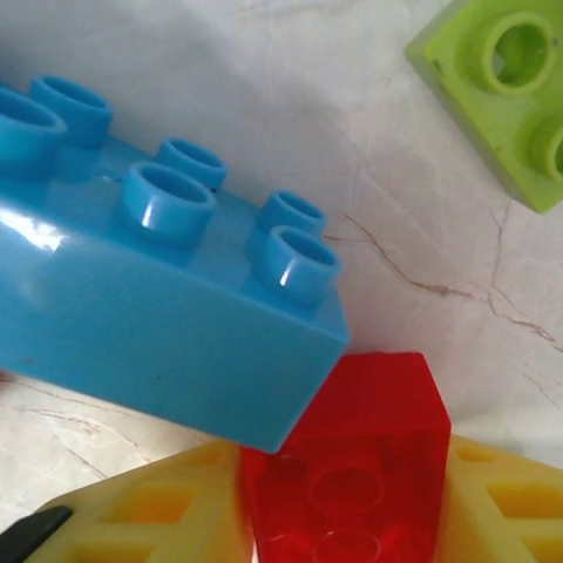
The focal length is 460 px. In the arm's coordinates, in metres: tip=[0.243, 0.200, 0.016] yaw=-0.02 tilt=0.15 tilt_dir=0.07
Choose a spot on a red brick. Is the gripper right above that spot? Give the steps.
Red brick: pixel (355, 435)
Going straight down, the gripper lands at: (339, 456)
Error right in the picture ≈ 0.000 m
Error up in the picture ≈ 0.022 m
Picture right, in the arm's axes = (cos(yaw), sin(yaw)) = (cos(-0.02), sin(-0.02)) = (1.000, -0.020)
Picture up, in the arm's axes = (-sin(yaw), cos(yaw)) = (0.020, 1.000)
Move = error right · picture right + error up · picture up = 0.000 · (1.000, -0.020) + 0.022 · (0.020, 1.000) = (0.000, 0.022) m
New position = tip + move = (0.243, 0.200) + (0.000, 0.022) = (0.243, 0.222) m
Length of the move = √(0.000² + 0.022²) = 0.022 m
Lined up (within 0.02 m)? 0.022 ≥ 0.02, so no
